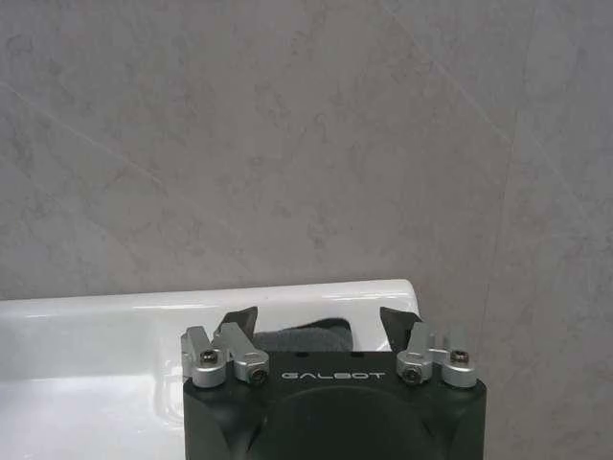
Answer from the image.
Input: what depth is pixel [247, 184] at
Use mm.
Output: 279 mm
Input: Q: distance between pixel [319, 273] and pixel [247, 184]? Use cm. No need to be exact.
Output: 10 cm
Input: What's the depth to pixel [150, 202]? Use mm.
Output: 284 mm
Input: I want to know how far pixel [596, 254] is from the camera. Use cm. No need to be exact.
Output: 32 cm
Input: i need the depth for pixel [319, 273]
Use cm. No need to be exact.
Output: 31 cm
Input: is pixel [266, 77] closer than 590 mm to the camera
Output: yes
